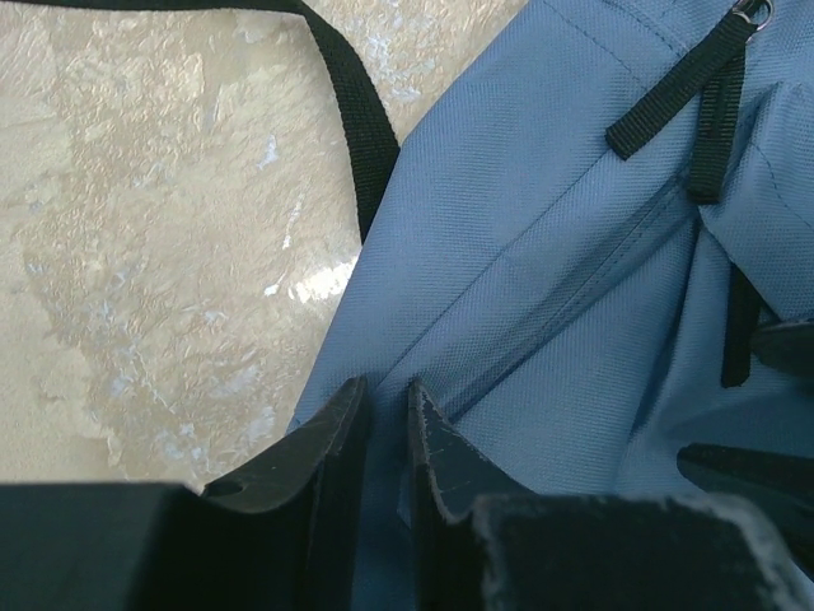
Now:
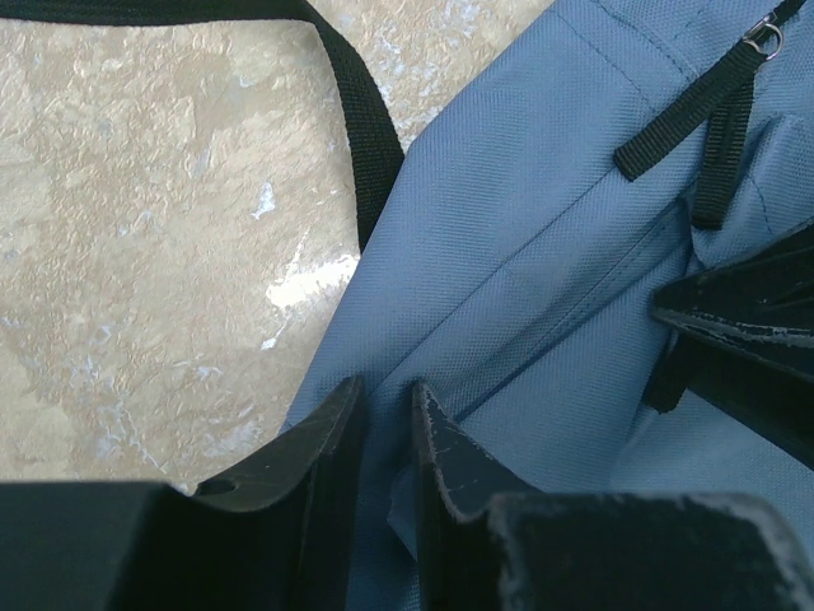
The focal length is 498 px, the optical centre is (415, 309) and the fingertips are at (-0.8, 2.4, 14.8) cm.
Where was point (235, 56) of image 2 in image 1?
[241, 14]
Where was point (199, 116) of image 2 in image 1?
[207, 72]
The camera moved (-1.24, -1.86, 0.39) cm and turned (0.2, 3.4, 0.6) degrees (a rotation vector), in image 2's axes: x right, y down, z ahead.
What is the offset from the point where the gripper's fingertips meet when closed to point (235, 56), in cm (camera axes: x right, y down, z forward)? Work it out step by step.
In image 1: (241, 14)
Lens distortion: small
Without the rotation = (241, 14) rotated by (-0.2, -3.4, -0.6) degrees = (204, 12)
Disparity in y = 12 - 56 = -44 px
Pixels from centre = 12 - 309 = -297 px
Depth = (focal length × move down - pixels from centre × move ahead) / disparity = (498 × (-1.86) - (-297) × 0.39) / (-44) = (-926.28 - (-115.83)) / (-44) = -810.45 / (-44) = 18.4 cm
Right of the camera ≈ -6.7 cm
Down from the camera ≈ -9.5 cm
From the fingertips = (right, down, depth) - fingertips = (-6.7, -9.5, 18.4) - (-0.8, 2.4, 14.8) = (-5.9, -11.9, 3.6) cm
If I closed now, would that point be between the fingertips? no
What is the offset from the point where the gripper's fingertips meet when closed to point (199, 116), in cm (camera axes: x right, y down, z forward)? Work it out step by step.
In image 1: (207, 72)
Lens distortion: small
Without the rotation = (207, 72) rotated by (-0.2, -3.4, -0.6) degrees = (169, 70)
Disparity in y = 70 - 116 = -46 px
Pixels from centre = 70 - 309 = -239 px
Depth = (focal length × move down - pixels from centre × move ahead) / disparity = (498 × (-1.86) - (-239) × 0.39) / (-46) = (-926.28 - (-93.21)) / (-46) = -833.07 / (-46) = 18.1 cm
Right of the camera ≈ -8.0 cm
Down from the camera ≈ -7.1 cm
From the fingertips = (right, down, depth) - fingertips = (-8.0, -7.1, 18.1) - (-0.8, 2.4, 14.8) = (-7.2, -9.5, 3.3) cm
If I closed now, would that point be between the fingertips? no
